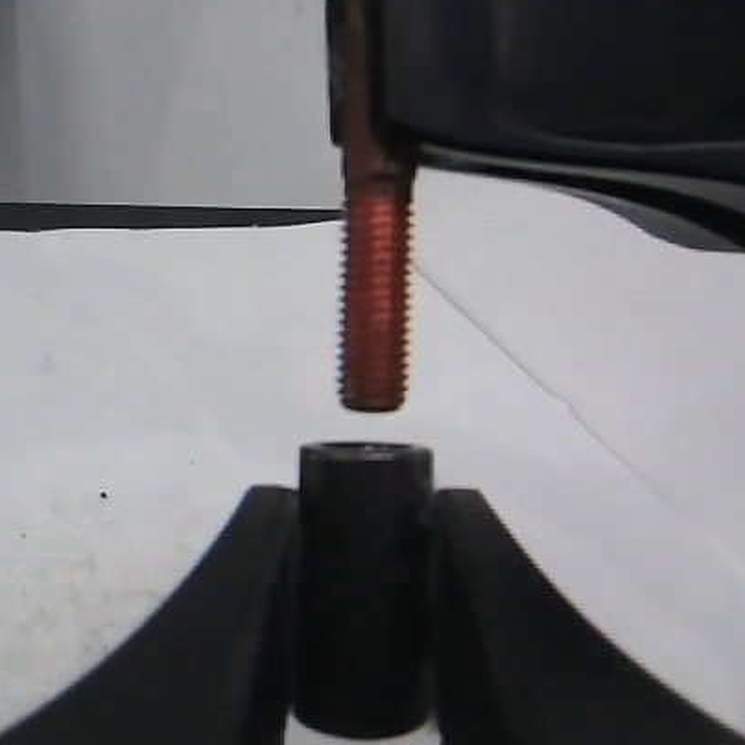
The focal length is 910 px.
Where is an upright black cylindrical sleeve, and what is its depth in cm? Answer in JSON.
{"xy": [362, 533], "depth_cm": 10.7}
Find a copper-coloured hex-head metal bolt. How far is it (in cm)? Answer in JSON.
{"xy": [373, 299], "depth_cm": 11.3}
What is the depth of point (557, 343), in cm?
82.9
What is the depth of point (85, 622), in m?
0.41
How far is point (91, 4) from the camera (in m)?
1.17
